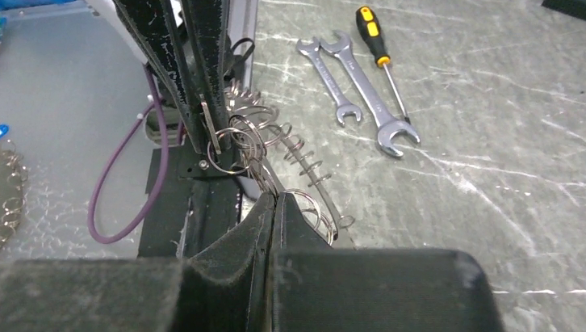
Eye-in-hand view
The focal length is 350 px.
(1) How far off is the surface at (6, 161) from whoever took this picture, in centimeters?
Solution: That's 50.6 cm.
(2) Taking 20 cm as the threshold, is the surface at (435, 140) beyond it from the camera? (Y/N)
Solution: Y.
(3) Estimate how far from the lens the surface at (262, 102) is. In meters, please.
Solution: It's about 0.488 m away.
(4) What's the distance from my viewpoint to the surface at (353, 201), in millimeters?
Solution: It's 406 mm away.
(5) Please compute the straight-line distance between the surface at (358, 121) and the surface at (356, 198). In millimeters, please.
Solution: I get 104 mm.
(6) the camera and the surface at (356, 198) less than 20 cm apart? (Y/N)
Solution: N.
